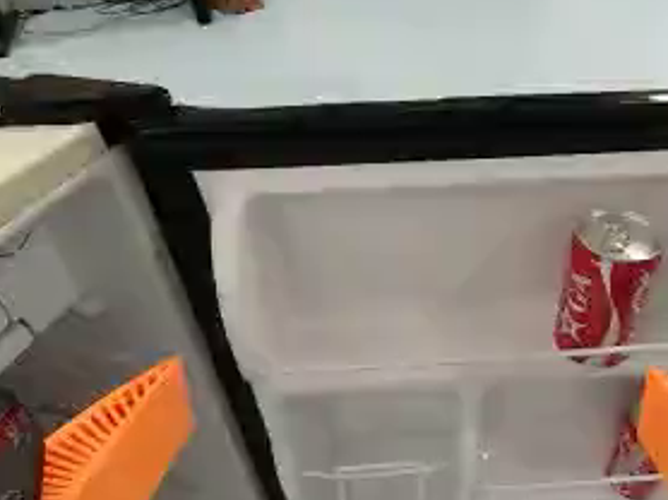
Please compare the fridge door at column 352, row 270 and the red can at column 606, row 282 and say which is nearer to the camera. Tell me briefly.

Looks like the red can.

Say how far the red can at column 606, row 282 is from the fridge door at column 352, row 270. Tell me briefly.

Looks like 0.170 m.

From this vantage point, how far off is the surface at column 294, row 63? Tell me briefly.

Approximately 2.487 m.

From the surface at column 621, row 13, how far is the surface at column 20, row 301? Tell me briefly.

They're about 2.942 m apart.

